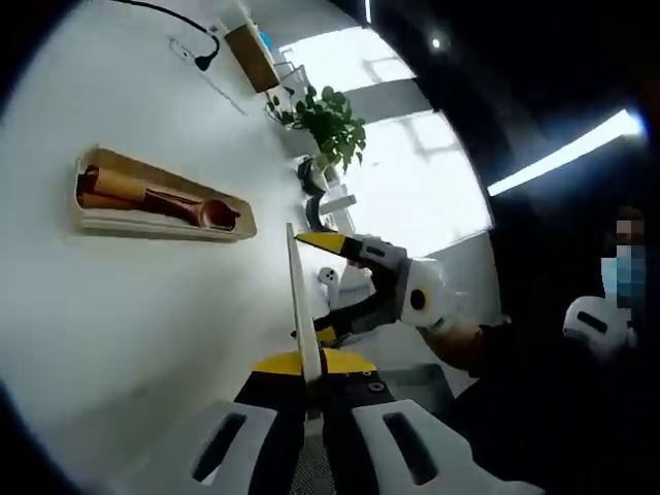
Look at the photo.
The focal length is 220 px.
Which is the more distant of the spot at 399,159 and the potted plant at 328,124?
The spot at 399,159.
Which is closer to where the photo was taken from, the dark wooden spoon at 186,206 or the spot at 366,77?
The dark wooden spoon at 186,206.
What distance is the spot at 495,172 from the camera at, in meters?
2.044m.
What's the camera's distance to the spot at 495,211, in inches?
86.9in.
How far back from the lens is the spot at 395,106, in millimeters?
2440mm.
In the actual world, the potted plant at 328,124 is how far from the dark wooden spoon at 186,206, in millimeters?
799mm.
